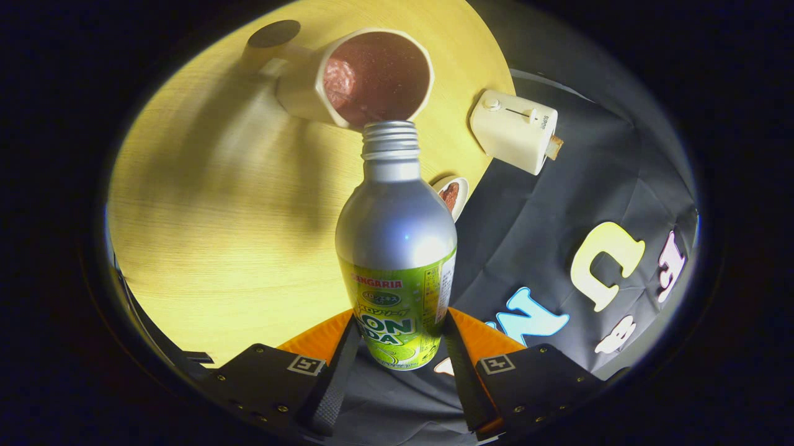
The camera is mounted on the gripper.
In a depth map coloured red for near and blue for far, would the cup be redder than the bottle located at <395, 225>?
no
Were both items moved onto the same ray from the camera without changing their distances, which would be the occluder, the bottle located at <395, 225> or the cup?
the bottle
